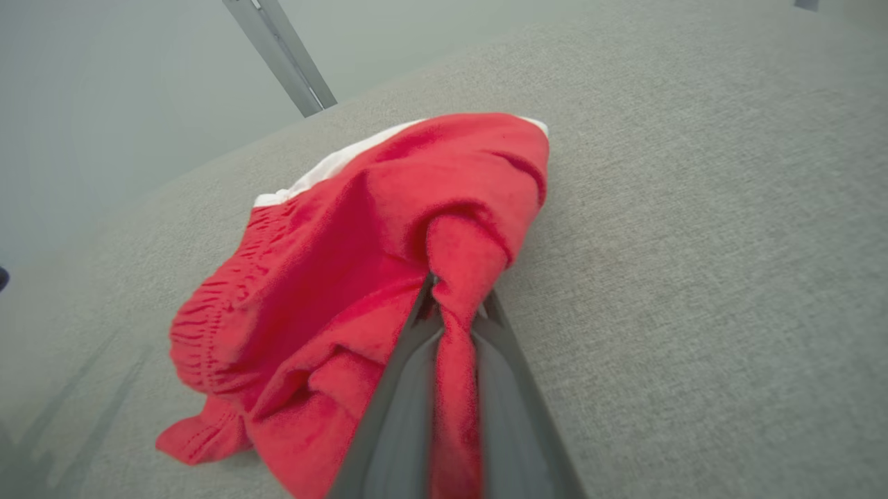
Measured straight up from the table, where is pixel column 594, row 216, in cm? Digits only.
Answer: 0.0
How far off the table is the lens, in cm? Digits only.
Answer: 13.0
